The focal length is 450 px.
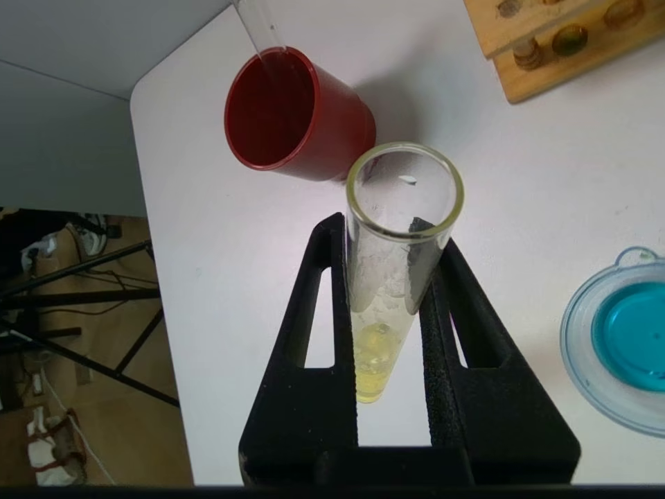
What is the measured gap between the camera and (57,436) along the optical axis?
1.995 m

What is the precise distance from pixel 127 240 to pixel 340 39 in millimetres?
1698

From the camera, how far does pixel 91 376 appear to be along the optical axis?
1.960m

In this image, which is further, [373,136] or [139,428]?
[139,428]

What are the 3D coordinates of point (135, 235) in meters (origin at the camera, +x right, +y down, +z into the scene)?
(-0.793, -0.058, 1.812)

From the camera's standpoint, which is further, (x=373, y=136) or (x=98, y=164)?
(x=98, y=164)

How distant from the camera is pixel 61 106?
0.540 m

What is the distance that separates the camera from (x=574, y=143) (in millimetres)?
277

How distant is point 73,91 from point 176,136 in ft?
0.485

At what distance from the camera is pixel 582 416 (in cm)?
27.0

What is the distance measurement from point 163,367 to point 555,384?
5.402 feet

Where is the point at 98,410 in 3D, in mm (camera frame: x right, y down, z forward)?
(-994, 685, 1913)

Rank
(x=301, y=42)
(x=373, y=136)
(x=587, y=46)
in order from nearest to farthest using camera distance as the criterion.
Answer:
(x=587, y=46), (x=373, y=136), (x=301, y=42)

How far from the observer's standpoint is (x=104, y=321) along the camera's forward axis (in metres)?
1.916

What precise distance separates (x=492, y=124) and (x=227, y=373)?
0.323m

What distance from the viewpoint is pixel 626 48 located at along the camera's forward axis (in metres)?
0.254

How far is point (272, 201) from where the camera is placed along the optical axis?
409 millimetres
